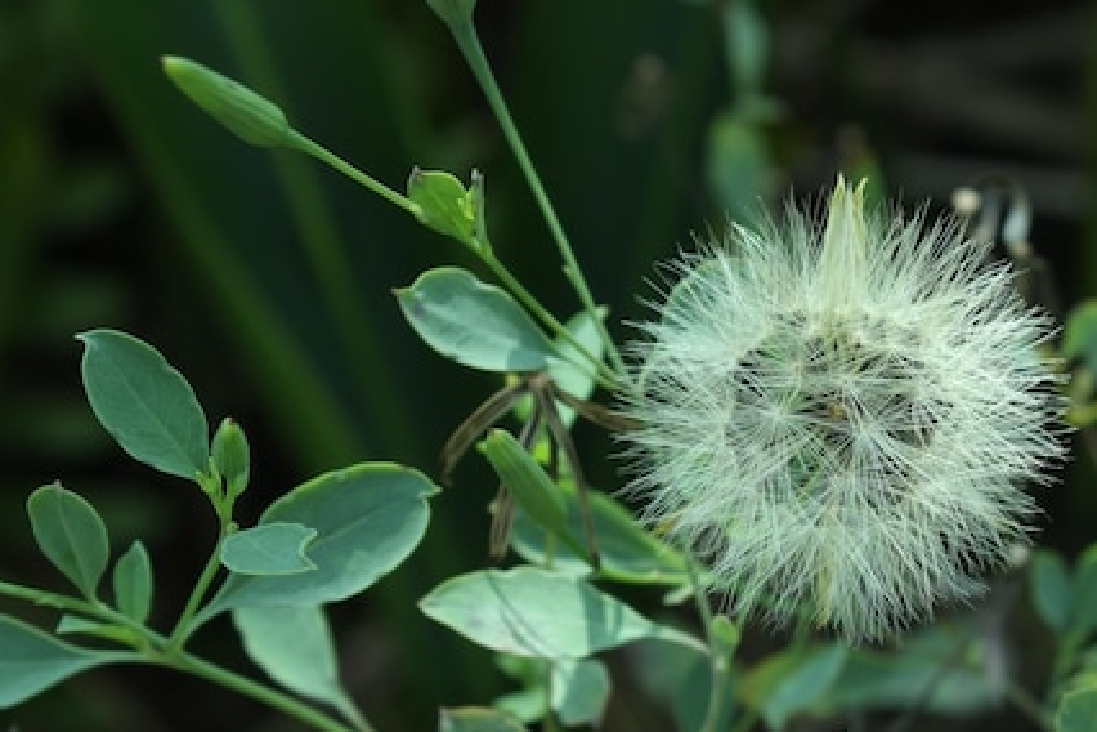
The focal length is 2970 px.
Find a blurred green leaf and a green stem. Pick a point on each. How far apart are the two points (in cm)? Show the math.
Blurred green leaf: pixel (343, 537), depth ≈ 29.8 cm
Green stem: pixel (529, 173), depth ≈ 29.8 cm
Difference across the image ≈ 4.1 cm
Depth difference = 29.8 − 29.8 = 0.0 cm
Total distance = √(difference across the image² + depth difference²) = √(4.1² + 0.0²) = 4.1 cm
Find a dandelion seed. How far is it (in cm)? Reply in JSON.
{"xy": [843, 418], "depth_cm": 29.8}
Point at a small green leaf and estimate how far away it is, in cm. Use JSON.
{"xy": [539, 614], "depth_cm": 30.6}
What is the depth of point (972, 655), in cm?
38.0
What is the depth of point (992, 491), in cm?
29.1
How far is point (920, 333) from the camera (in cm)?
29.9
